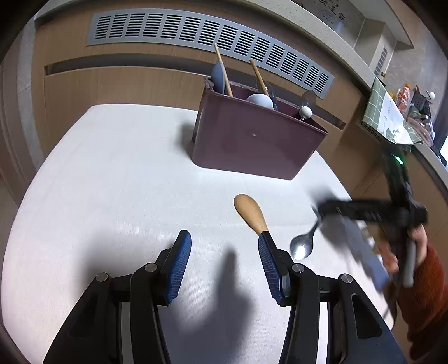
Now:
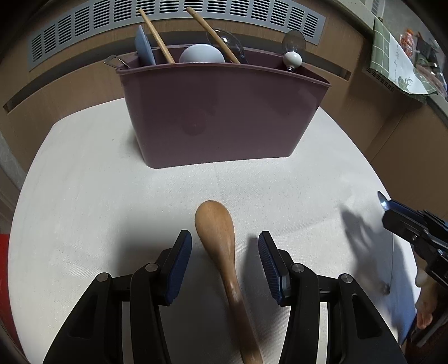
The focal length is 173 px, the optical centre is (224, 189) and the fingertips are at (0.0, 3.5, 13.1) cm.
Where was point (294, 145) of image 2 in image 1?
[296, 173]
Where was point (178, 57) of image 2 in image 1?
[237, 94]
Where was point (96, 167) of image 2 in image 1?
[148, 153]
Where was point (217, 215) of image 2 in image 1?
[249, 204]
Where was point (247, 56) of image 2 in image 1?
[276, 104]
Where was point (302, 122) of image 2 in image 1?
[303, 158]
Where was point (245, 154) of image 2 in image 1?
[263, 172]
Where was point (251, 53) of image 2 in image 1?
[279, 102]
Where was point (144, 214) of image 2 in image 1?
[194, 196]
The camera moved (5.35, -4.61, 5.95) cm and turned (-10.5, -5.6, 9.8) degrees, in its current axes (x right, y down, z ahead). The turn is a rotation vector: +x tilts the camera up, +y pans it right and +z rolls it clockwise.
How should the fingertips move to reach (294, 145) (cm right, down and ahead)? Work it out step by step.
Match in image 1: (296, 173)
Lens distortion: small
Without the rotation = (296, 173) rotated by (10.5, 5.6, -9.8) degrees = (313, 124)
Disparity in y = 124 - 145 = -21 px
Pixels from centre = 124 - 189 = -65 px
Depth = (focal length * move down - pixels from centre * move ahead) / disparity = (173 * (-4.61) - (-65) * 5.95) / (-21) = (-797.53 - (-386.75)) / (-21) = -410.78 / (-21) = 19.6 cm
Right of the camera ~ 8.7 cm
Down from the camera ~ -5.5 cm
Offset = (right, down, depth) - fingertips = (8.7, -5.5, 19.6) - (0.0, 3.5, 13.1) = (8.7, -9.0, 6.5) cm
Between the fingers? no
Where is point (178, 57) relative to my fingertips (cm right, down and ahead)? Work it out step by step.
Match in image 1: (237, 94)
Lens distortion: too large to triangulate
Depth ~ 13.6 cm
Right of the camera ~ -4.7 cm
Down from the camera ~ -13.7 cm
Offset = (right, down, depth) - fingertips = (-4.7, -13.7, 13.6) - (0.0, 3.5, 13.1) = (-4.7, -17.2, 0.5) cm
Between the fingers? no
